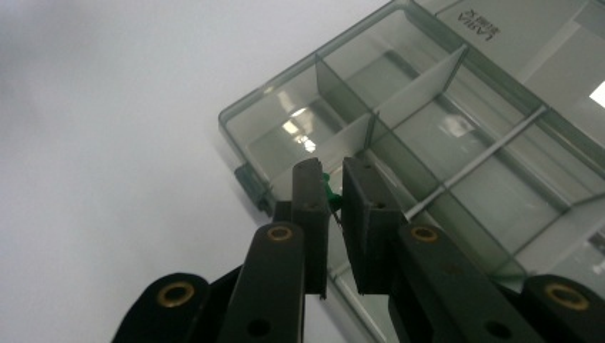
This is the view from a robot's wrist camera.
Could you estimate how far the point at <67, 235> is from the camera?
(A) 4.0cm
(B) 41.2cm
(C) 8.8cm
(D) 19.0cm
(D) 19.0cm
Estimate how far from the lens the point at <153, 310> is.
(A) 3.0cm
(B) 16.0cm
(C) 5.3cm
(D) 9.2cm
(C) 5.3cm
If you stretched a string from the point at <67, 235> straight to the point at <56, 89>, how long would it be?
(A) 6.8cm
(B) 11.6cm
(B) 11.6cm
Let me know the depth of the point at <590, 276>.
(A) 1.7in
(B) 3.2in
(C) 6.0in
(C) 6.0in
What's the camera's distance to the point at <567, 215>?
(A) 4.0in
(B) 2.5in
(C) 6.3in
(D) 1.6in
(C) 6.3in
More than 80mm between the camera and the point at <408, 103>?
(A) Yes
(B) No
(A) Yes
